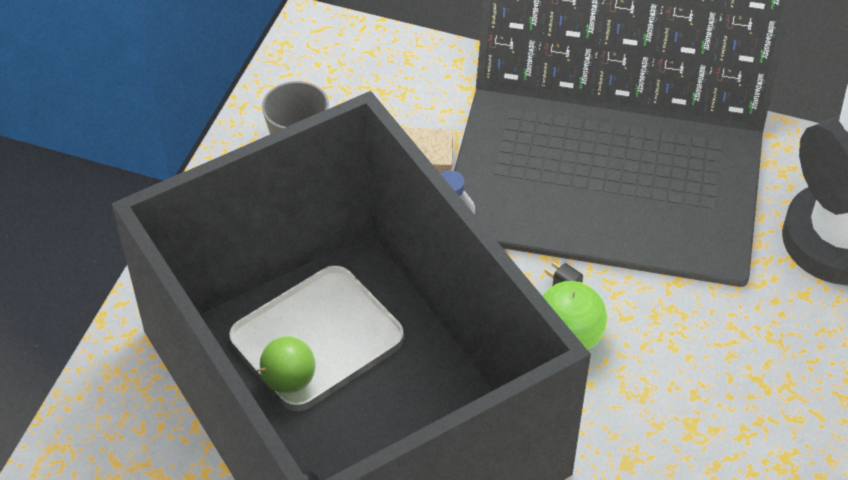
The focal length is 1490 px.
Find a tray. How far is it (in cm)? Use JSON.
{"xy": [328, 329], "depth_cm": 165.5}
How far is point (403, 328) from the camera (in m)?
1.659
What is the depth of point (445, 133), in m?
1.815
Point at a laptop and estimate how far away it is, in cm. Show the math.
Position in the image: (624, 130)
Edges: (473, 99), (761, 143)
Span in the image = √((761 - 473)² + (143 - 99)²) = 291 px
Physical span ≈ 35.9 cm
Depth = focal length · physical span / span in the image = 1490 · 35.9 / 291 = 183.8 cm
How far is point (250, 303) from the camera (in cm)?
168.1
